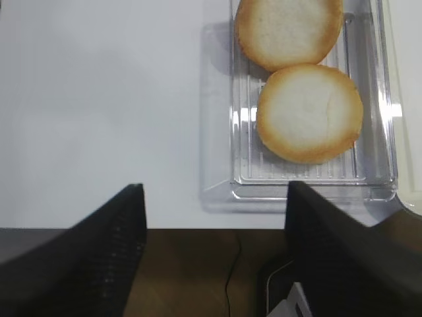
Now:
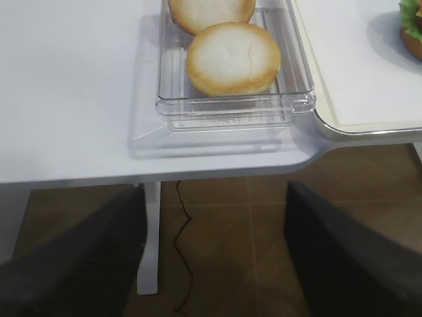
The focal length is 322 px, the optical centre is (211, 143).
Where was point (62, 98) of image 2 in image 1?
[132, 137]
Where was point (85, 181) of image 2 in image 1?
[164, 230]
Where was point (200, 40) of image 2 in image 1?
[273, 88]
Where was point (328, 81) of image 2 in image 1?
[412, 129]
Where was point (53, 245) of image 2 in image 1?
on the gripper
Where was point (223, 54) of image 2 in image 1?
[297, 110]
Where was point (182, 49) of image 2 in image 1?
[249, 77]
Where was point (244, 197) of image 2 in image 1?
hidden
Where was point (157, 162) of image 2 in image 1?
[228, 217]
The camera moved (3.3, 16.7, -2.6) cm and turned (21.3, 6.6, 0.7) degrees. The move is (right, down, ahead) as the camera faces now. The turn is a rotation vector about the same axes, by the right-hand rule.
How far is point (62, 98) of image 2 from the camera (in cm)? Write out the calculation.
Same point in image 1: (132, 137)
Lens distortion: small
With the camera's turn undone = (132, 137) rotated by (-21.3, -6.6, -0.7) degrees = (85, 265)
Parallax in y = 265 − 98 = 167 px
Pixels from centre = 265 − 143 = 122 px
Depth = (focal length × move down − pixels from centre × move ahead) ÷ parallax = (322 × 16.7 − 122 × (-2.6)) ÷ 167 = (5377.4 − (-317.2)) ÷ 167 = 5694.6 ÷ 167 = 34.1 cm
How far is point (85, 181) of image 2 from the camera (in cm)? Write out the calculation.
Same point in image 1: (164, 230)
Lens distortion: small
With the camera's turn undone = (164, 230) rotated by (-21.3, -6.6, -0.7) degrees = (113, 387)
Parallax in y = 387 − 181 = 206 px
Pixels from centre = 387 − 143 = 244 px
Depth = (focal length × move down − pixels from centre × move ahead) ÷ parallax = (322 × 16.7 − 244 × (-2.6)) ÷ 206 = (5377.4 − (-634.4)) ÷ 206 = 6011.8 ÷ 206 = 29.2 cm
